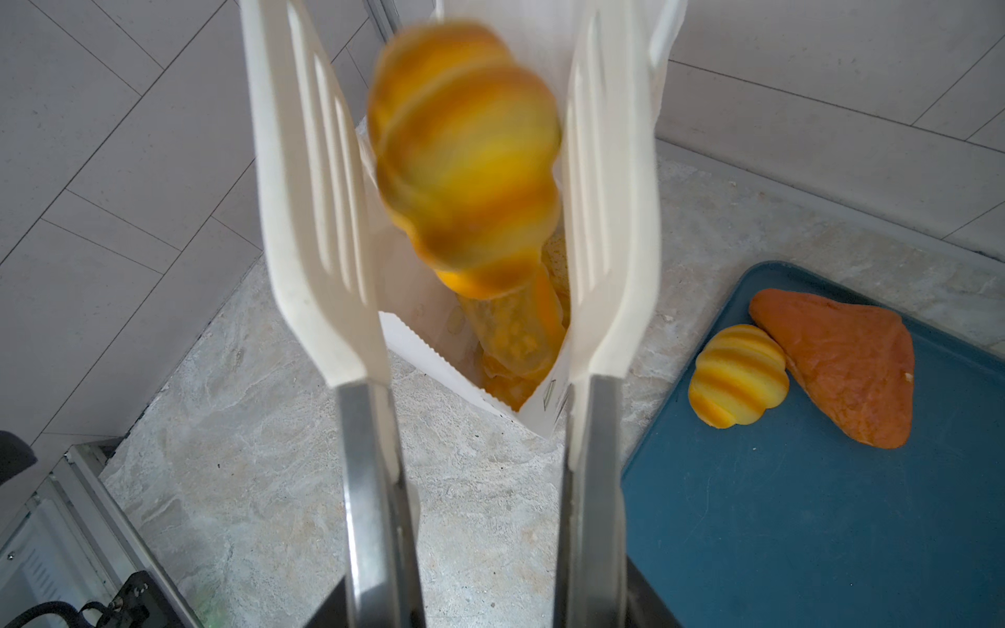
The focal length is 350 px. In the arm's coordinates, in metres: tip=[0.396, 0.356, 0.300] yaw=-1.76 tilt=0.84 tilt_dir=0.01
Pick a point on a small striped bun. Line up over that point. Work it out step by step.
Small striped bun: pixel (741, 380)
Spot straight below the gripper: (541, 493)
Gap right in the image ≈ 0.176 m
Gap up in the image ≈ 0.084 m
Image right, in the arm's axes = (cos(yaw), sin(yaw)) = (cos(-1.76), sin(-1.76)) = (-0.188, -0.982)
Image up, in the arm's axes = (-sin(yaw), cos(yaw)) = (0.982, -0.188)
Move = gap right * image right + gap up * image up = 0.176 * (-0.188, -0.982) + 0.084 * (0.982, -0.188) = (0.049, -0.189) m
Target = tip + move = (0.396, 0.356) + (0.049, -0.189) = (0.445, 0.167) m
Length of the move = sqrt(0.049^2 + (-0.189)^2) = 0.195 m
Lined up before the move (within 0.02 m)? 0.195 >= 0.02, so no
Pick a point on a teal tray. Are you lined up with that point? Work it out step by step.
Teal tray: pixel (790, 526)
Spot straight below the gripper: (541, 493)
Gap right in the image ≈ 0.208 m
Gap up in the image ≈ -0.024 m
Image right, in the arm's axes = (cos(yaw), sin(yaw)) = (cos(-1.76), sin(-1.76)) = (-0.188, -0.982)
Image up, in the arm's axes = (-sin(yaw), cos(yaw)) = (0.982, -0.188)
Move = gap right * image right + gap up * image up = 0.208 * (-0.188, -0.982) + (-0.024) * (0.982, -0.188) = (-0.063, -0.200) m
Target = tip + move = (0.396, 0.356) + (-0.063, -0.200) = (0.333, 0.156) m
Length of the move = sqrt((-0.063)^2 + (-0.200)^2) = 0.210 m
Lined up (within 0.02 m)? 0.210 >= 0.02, so no
